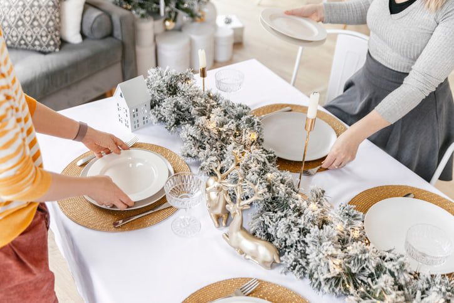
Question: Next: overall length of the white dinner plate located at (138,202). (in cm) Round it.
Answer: approximately 27 centimeters

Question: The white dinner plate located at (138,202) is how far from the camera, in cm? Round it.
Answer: approximately 183 centimeters

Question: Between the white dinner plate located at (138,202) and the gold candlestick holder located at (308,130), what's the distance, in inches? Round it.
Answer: approximately 21 inches

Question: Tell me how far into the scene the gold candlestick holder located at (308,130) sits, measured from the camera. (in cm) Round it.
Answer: approximately 181 centimeters

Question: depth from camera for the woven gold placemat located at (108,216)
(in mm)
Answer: approximately 1799 millimeters

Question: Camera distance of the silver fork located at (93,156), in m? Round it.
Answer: approximately 1.98 meters

